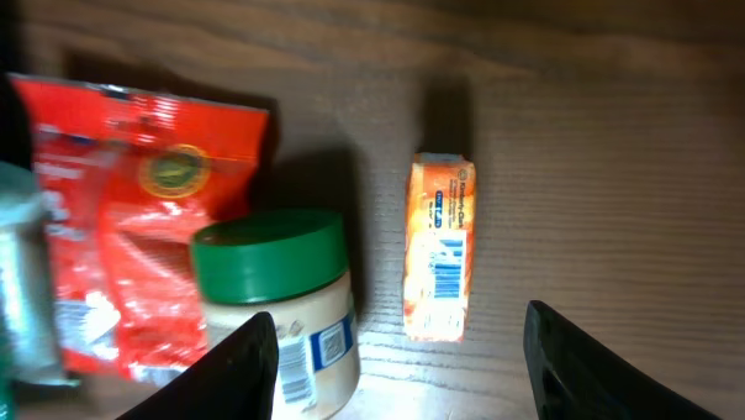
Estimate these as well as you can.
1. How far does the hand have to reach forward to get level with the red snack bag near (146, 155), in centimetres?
about 10.3 cm
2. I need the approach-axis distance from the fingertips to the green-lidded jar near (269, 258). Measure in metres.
about 0.055 m
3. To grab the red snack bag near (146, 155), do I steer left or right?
left
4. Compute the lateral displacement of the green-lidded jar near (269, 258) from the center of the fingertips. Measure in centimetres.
4.6 cm to the left
